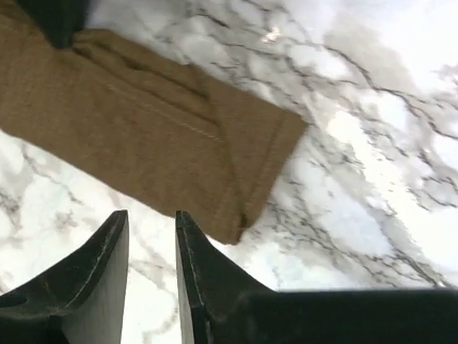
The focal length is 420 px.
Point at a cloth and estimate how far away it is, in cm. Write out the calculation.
Position in the image: (180, 141)
Edges: (57, 155), (114, 33)
Span in the image = sqrt((114 - 57)^2 + (155 - 33)^2) = 135 px
Physical span: about 8.4 cm
Distance = focal length * physical span / span in the image = 420 * 8.4 / 135 = 26.1 cm
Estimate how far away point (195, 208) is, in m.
0.248
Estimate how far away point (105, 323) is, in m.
0.102
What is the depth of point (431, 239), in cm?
23.2
